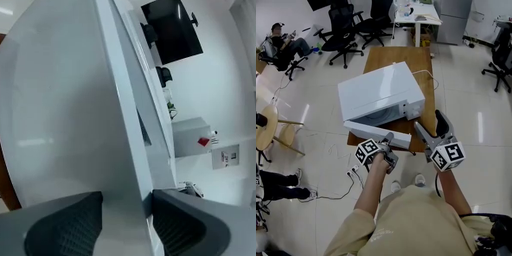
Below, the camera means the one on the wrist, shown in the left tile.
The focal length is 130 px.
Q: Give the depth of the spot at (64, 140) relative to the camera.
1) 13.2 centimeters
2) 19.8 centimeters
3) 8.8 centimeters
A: 3
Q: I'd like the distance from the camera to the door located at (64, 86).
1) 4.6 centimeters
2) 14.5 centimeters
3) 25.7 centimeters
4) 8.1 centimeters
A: 4
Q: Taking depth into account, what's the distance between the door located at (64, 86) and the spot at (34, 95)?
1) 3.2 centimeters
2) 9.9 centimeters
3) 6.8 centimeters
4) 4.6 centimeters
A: 1
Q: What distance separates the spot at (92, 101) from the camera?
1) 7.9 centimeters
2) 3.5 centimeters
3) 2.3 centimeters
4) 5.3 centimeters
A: 1
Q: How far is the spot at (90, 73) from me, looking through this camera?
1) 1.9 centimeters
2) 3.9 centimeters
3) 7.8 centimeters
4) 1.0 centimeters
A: 3
